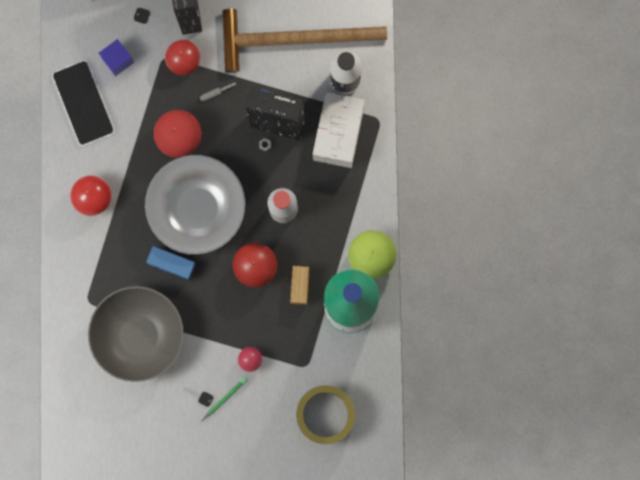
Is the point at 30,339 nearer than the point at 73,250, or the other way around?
the point at 73,250

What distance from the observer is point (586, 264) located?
3913 millimetres

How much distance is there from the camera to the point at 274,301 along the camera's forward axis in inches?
116.66

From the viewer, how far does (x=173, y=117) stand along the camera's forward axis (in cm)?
293.2

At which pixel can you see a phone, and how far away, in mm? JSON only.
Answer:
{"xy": [83, 103], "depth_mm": 2999}

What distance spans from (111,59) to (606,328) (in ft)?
4.808

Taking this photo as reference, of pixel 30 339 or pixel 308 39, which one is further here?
pixel 30 339

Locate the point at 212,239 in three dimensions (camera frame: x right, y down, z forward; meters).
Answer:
(-0.186, -0.001, 2.957)

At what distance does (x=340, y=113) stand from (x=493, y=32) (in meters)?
1.135

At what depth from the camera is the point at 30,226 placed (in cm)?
393.3

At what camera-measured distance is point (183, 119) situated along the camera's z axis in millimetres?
2931

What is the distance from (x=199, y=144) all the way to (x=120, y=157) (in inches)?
5.52

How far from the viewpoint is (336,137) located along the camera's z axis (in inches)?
115.54

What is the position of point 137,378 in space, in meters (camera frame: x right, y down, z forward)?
(-0.310, 0.235, 2.906)

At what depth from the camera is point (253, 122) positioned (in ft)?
9.656

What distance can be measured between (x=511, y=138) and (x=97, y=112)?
4.151 feet

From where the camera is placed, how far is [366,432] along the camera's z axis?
9.630 ft
